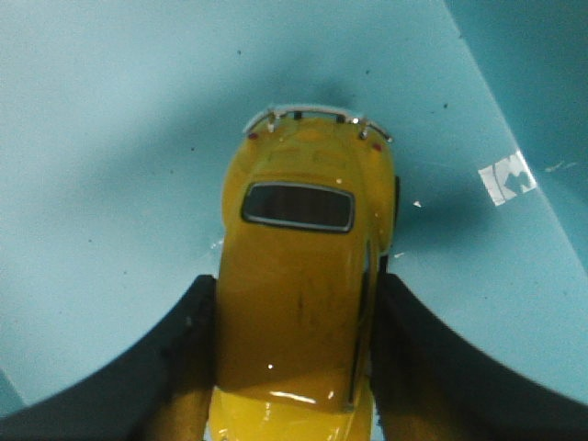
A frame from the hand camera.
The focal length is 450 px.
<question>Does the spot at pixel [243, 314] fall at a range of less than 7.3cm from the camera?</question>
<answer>Nope</answer>
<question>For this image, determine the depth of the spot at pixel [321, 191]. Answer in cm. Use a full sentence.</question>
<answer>The spot at pixel [321, 191] appears at a camera distance of 11.0cm.</answer>
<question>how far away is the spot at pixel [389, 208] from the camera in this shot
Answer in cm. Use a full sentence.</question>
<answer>Seen from the camera, the spot at pixel [389, 208] lies at a depth of 12.5cm.</answer>
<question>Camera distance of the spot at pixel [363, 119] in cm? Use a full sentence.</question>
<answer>The camera sees the spot at pixel [363, 119] at a depth of 13.9cm.</answer>
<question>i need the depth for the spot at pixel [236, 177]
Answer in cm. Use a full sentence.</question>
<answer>The spot at pixel [236, 177] lies at roughly 12.5cm from the camera.</answer>
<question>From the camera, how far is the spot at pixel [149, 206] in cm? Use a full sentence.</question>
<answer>Along the camera's viewing axis, the spot at pixel [149, 206] is 16.6cm out.</answer>
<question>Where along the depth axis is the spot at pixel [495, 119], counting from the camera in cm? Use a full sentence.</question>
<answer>The spot at pixel [495, 119] sits 15.1cm from the camera.</answer>
